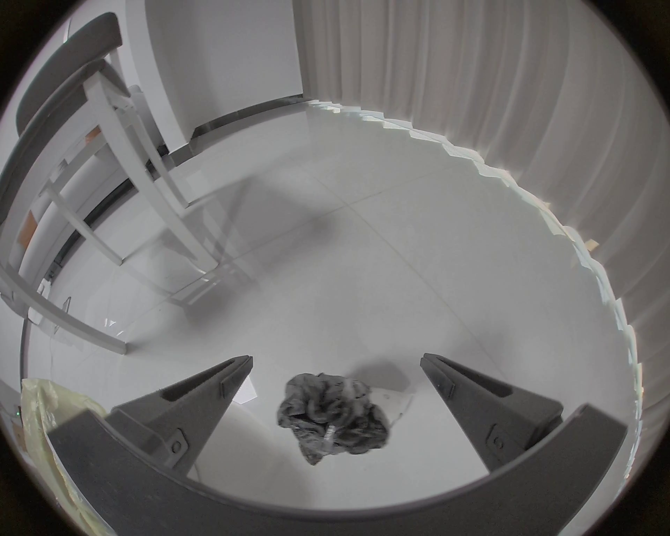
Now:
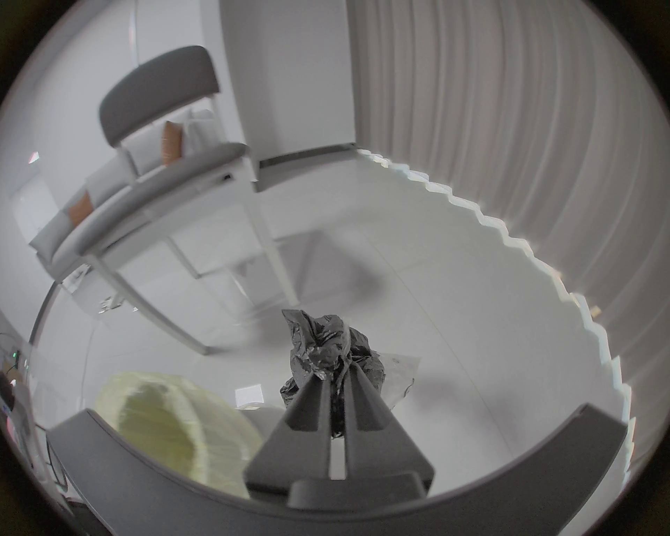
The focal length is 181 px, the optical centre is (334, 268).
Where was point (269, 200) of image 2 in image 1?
[202, 159]
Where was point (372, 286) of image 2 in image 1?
[319, 224]
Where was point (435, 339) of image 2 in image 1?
[417, 284]
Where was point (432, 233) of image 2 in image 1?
[394, 163]
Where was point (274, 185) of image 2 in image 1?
[210, 146]
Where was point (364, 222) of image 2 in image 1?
[308, 160]
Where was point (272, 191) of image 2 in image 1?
[207, 152]
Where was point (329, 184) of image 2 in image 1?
[270, 134]
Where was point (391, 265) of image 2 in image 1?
[343, 198]
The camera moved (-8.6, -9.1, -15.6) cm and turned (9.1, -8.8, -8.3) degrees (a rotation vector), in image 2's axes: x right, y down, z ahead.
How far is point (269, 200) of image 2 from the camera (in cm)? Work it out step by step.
Match in image 1: (202, 159)
Lens distortion: too large to triangulate
Depth ≈ 111.2 cm
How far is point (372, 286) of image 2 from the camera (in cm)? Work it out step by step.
Match in image 1: (319, 224)
Lens distortion: small
With the camera's turn undone = (319, 224) rotated by (-9.1, 8.8, 8.3) degrees = (351, 254)
Shift in y = 254 - 286 = -32 px
Pixels from centre = 254 - 268 = -14 px
Depth = (focal length * move down - pixels from centre * move ahead) / shift = (181 * (-9.1) - (-14) * (-15.6)) / (-32) = (-1647.1 - 218.4) / (-32) = -1865.5 / (-32) = 58.3 cm
